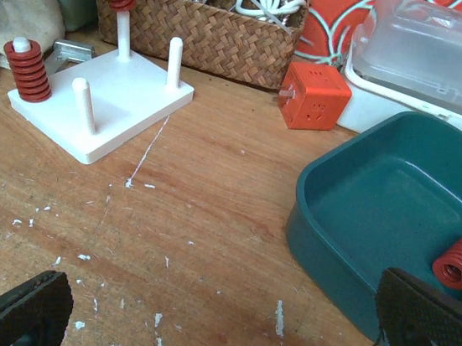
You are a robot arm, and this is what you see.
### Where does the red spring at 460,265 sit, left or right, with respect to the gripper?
Easy: right.

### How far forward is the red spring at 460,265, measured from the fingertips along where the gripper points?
About 5.5 inches.

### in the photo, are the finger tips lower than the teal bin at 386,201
Yes.

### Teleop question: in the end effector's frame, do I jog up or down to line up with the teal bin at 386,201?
To aim directly at the teal bin at 386,201, the end effector must shift, in its own frame, down.

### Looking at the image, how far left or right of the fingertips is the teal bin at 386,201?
It's 6.7 inches to the right.

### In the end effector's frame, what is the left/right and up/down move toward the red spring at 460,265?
Shift 7.8 inches to the right and 4.7 inches down.

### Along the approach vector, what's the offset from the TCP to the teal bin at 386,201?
8.9 inches.

